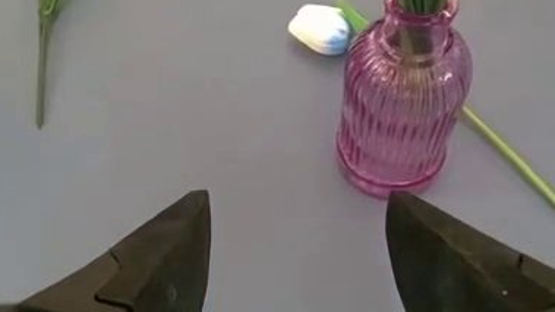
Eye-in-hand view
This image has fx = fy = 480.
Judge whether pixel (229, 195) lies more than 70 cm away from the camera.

Nope.

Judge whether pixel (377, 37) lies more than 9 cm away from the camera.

Yep.

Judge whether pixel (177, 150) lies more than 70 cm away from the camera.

Nope.

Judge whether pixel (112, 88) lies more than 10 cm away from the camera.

Yep.

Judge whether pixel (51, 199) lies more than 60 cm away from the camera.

Nope.

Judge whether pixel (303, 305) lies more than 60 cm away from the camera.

Nope.

